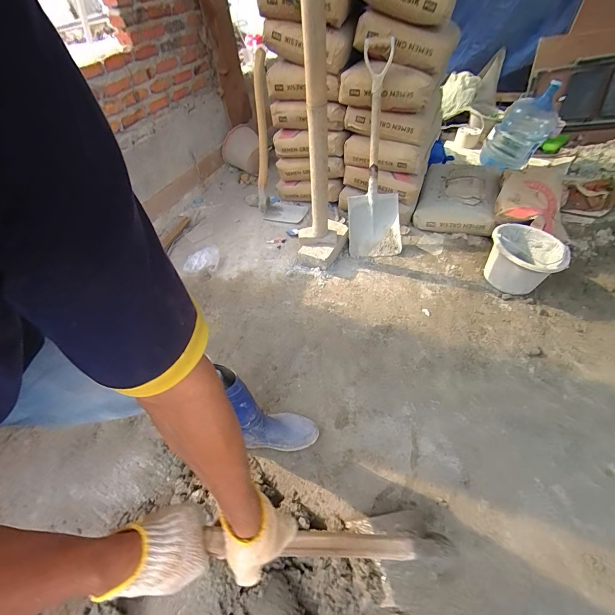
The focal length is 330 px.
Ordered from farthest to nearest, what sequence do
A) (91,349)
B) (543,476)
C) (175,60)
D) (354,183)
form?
(175,60), (354,183), (543,476), (91,349)

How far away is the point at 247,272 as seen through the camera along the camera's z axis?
1.50 metres

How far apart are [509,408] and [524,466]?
166 millimetres

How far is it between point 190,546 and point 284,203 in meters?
1.78

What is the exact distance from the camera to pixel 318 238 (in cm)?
147.0

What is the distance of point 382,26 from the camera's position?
1430mm

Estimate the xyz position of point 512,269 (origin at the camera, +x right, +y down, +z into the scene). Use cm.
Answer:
(79.7, -14.6, 126.9)

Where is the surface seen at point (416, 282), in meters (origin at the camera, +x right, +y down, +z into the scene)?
(0.460, -0.105, 1.382)

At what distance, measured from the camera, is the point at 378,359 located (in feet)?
3.74

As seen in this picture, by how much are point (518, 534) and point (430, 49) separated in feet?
5.21

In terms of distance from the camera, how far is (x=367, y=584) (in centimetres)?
71.2

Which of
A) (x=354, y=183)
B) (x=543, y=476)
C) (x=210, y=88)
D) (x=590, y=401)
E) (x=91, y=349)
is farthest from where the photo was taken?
(x=210, y=88)

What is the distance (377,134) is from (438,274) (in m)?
0.70

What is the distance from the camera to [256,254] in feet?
5.30

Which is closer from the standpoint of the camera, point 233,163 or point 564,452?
point 564,452

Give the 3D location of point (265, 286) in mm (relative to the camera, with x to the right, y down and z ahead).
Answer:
(-185, -93, 1433)

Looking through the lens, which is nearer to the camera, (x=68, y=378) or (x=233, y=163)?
(x=68, y=378)

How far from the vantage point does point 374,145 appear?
1496 millimetres

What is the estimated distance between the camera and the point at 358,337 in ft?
3.95

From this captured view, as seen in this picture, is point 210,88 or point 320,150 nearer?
point 320,150

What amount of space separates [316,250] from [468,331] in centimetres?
68.8

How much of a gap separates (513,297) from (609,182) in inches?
36.80

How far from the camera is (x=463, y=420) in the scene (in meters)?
0.99
